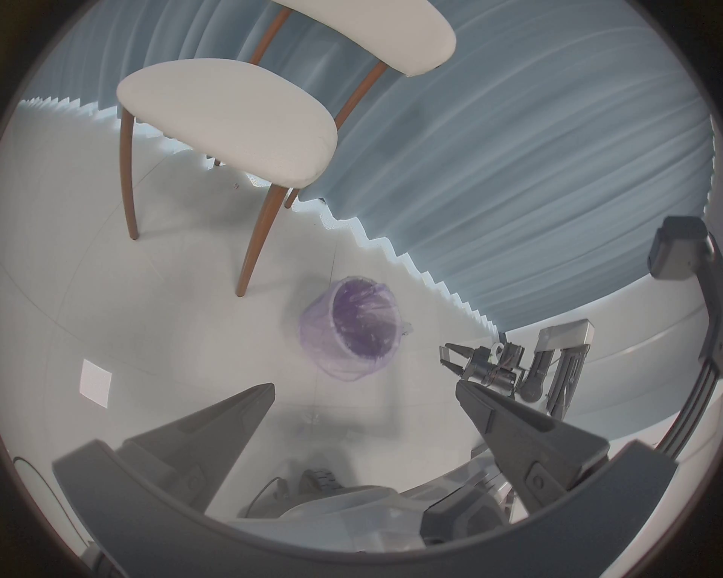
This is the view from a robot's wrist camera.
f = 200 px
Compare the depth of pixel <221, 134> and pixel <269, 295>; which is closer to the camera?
pixel <221, 134>
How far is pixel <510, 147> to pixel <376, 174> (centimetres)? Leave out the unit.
51.5
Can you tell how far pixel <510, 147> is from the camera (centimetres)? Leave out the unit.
48.7
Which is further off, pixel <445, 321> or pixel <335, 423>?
pixel <445, 321>
